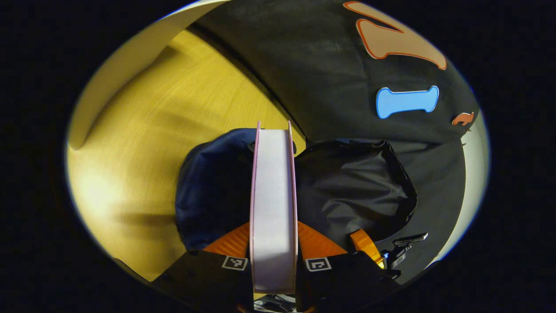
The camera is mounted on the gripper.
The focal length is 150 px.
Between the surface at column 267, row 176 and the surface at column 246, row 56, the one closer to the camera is the surface at column 267, row 176.
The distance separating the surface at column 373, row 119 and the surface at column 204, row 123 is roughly 21.0 inches.
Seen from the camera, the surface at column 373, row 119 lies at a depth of 16.8 inches.
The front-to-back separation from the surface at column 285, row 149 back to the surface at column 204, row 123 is 3.3 inches.
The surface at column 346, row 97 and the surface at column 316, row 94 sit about 3.6 inches from each other.
